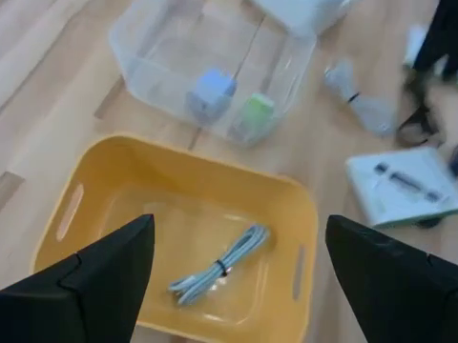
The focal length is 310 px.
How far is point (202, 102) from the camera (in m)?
0.357
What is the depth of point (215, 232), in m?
0.324
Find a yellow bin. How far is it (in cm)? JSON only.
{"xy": [97, 191], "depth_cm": 29.0}
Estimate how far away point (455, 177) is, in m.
0.392
